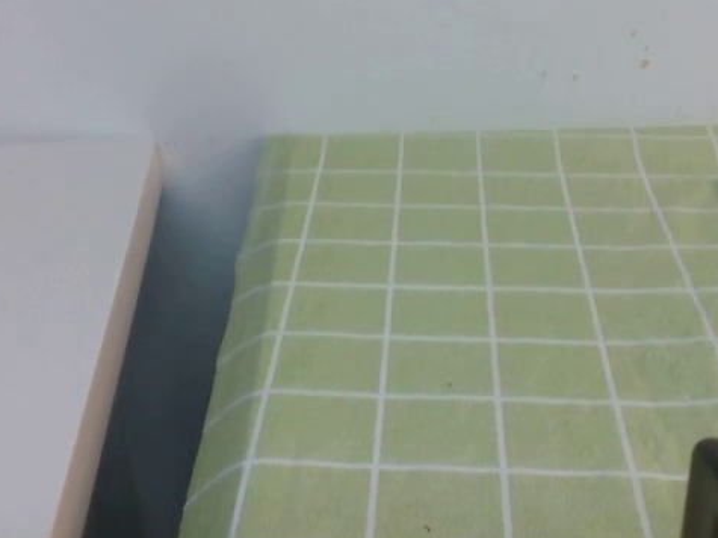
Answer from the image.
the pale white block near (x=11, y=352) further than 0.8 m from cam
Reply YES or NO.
NO
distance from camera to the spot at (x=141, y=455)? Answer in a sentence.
Seen from the camera, the spot at (x=141, y=455) lies at a depth of 0.748 m.
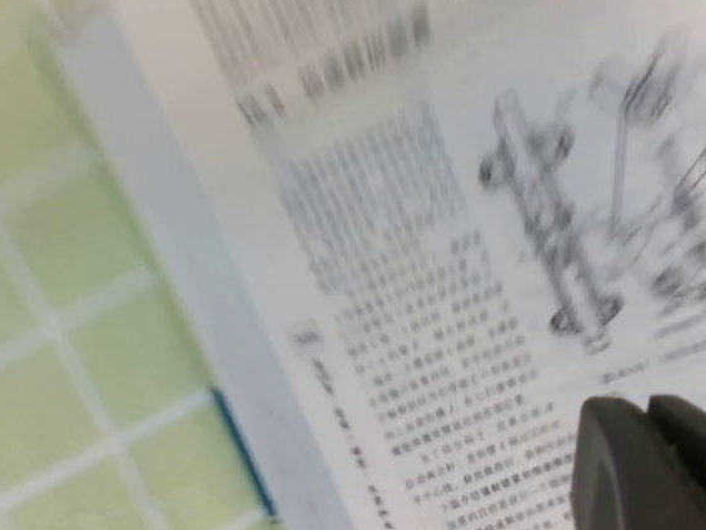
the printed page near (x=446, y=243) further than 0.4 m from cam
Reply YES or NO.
NO
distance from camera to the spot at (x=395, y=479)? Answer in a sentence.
Seen from the camera, the spot at (x=395, y=479) lies at a depth of 0.261 m.
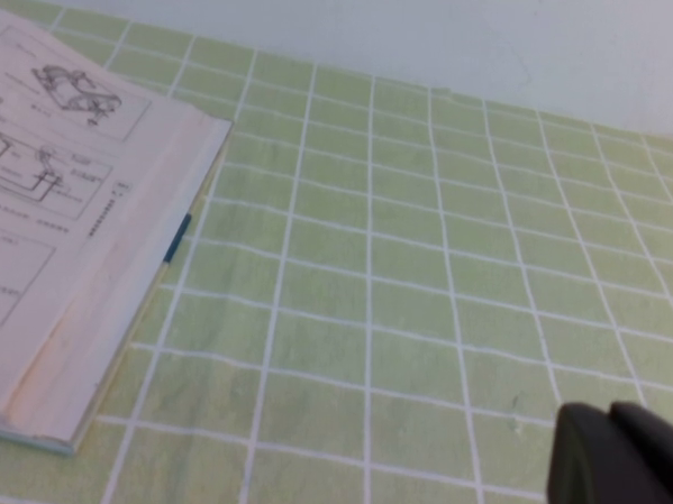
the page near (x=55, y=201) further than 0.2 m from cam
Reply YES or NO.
YES
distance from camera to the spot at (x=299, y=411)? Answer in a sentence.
Seen from the camera, the spot at (x=299, y=411) lies at a depth of 0.293 m.
